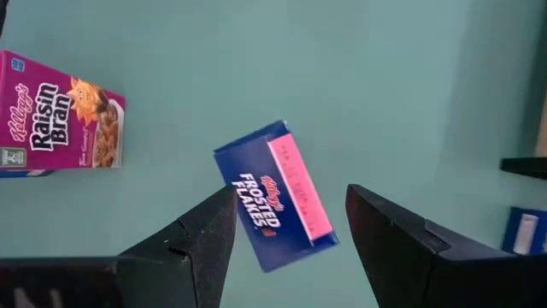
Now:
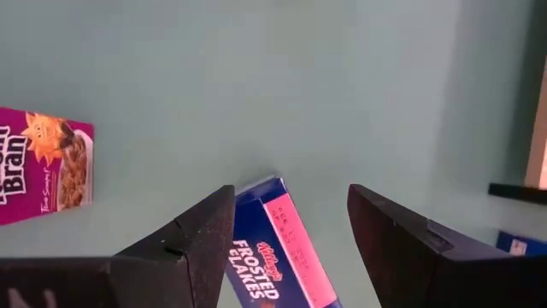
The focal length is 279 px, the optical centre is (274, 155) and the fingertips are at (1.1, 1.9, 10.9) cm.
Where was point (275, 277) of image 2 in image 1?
[277, 207]
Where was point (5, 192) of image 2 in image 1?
[52, 141]
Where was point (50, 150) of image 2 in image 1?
[89, 112]
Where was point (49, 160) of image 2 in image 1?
[88, 121]
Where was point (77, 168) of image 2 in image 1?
[110, 133]
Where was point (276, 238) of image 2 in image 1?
[279, 172]
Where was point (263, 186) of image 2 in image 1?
[268, 127]
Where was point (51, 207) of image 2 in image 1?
[88, 162]
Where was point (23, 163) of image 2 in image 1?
[67, 119]
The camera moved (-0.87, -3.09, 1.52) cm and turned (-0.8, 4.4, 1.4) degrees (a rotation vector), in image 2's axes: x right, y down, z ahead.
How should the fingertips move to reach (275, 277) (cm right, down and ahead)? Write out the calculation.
In image 1: (277, 207)
Lens distortion: small
With the camera's turn undone = (277, 207) rotated by (0.8, -4.4, -1.4) degrees = (257, 203)
Parallax in y = 203 − 277 = -74 px
Pixels from centre = 203 − 155 = 48 px
Depth = (focal length × move down − pixels from centre × move ahead) / parallax = (279 × (-3.09) − 48 × 1.52) / (-74) = (-862.11 − 72.96) / (-74) = -935.07 / (-74) = 12.6 cm
Right of the camera = (x − centre x) × depth / focal length = (275 − 274) × 12.6 / 279 = 0.0 cm
Down from the camera = (y − centre y) × depth / focal length = (277 − 155) × 12.6 / 279 = 5.5 cm
From the fingertips = (right, down, depth) − fingertips = (0.0, 5.5, 12.6) − (1.1, 1.9, 10.9) = (-1.1, 3.6, 1.7) cm
Would the fingertips close on that exact spot? no
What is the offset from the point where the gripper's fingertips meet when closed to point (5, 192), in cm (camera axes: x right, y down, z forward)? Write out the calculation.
In image 1: (52, 141)
Lens distortion: small
With the camera's turn undone = (52, 141) rotated by (0.8, -4.4, -1.4) degrees = (14, 142)
Parallax in y = 142 − 192 = -50 px
Pixels from centre = 142 − 155 = -13 px
Depth = (focal length × move down − pixels from centre × move ahead) / parallax = (279 × (-3.09) − (-13) × 1.52) / (-50) = (-862.11 − (-19.76)) / (-50) = -842.35 / (-50) = 16.8 cm
Right of the camera ≈ -16.4 cm
Down from the camera ≈ 2.3 cm
From the fingertips = (right, down, depth) − fingertips = (-16.4, 2.3, 16.8) − (1.1, 1.9, 10.9) = (-17.5, 0.4, 5.9) cm
Would the fingertips close on that exact spot? no
